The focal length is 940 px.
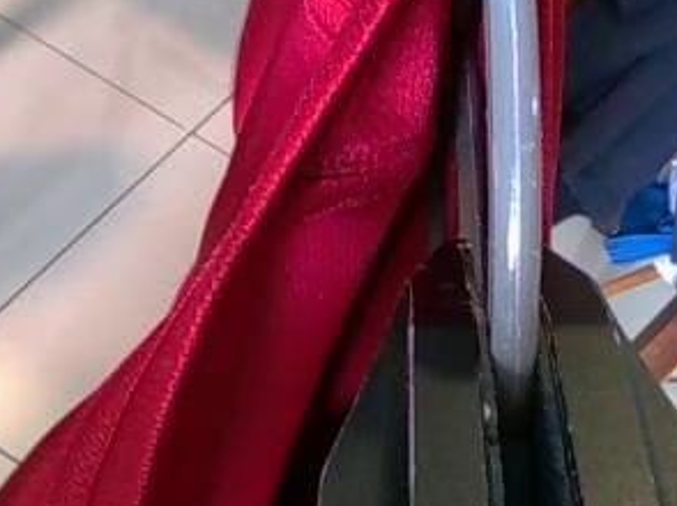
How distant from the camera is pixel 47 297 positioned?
1.132 metres

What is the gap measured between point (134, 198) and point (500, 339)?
47.82 inches

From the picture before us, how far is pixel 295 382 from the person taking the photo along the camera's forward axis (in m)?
0.116

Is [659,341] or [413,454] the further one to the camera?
[659,341]

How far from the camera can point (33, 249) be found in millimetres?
1166

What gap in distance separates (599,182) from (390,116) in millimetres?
718

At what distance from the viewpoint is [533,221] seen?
8.1 cm

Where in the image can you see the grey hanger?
(505, 14)

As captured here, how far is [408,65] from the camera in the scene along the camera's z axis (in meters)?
0.102

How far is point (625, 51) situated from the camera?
27.17 inches

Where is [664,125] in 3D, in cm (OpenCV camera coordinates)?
(26.5, -10.4, 73.0)

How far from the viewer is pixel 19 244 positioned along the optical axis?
1.163m

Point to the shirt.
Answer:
[348, 106]

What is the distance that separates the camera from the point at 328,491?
73 mm

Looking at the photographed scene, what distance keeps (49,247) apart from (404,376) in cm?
115.2

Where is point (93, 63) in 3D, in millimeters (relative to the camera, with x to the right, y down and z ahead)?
(-361, -282, 1374)

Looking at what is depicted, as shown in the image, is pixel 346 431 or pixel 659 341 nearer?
pixel 346 431
